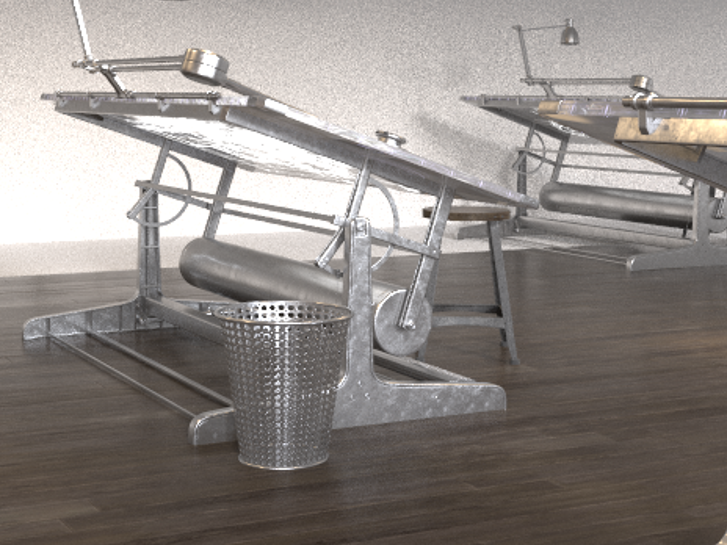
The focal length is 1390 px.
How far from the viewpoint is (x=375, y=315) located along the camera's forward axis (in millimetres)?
3975

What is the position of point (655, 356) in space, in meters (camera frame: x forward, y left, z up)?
(4.97, -1.04, -0.30)

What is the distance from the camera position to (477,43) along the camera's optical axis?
983cm

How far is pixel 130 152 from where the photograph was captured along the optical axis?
343 inches

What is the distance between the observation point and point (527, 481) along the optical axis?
3355mm

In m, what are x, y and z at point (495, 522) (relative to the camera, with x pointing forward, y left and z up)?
(3.04, -0.29, -0.54)

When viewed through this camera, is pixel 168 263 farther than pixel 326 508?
Yes

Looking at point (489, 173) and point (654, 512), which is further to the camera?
point (489, 173)

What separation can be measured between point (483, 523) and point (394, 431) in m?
0.83

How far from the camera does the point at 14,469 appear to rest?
341 cm

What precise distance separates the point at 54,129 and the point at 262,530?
593cm

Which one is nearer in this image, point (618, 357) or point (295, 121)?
point (295, 121)

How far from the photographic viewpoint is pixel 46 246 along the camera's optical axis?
8.27 meters

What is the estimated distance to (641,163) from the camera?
10.7 m

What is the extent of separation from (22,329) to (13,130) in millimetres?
3463

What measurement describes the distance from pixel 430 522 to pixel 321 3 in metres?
6.63

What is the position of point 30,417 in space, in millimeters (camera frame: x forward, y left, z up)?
(3943, 941, -408)

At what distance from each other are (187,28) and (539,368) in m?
4.81

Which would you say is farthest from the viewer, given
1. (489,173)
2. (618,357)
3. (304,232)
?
(489,173)

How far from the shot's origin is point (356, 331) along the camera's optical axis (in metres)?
3.84

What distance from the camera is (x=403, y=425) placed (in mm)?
3904

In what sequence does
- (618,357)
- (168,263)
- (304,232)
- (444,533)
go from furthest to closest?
(304,232), (168,263), (618,357), (444,533)

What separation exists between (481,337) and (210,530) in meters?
2.49
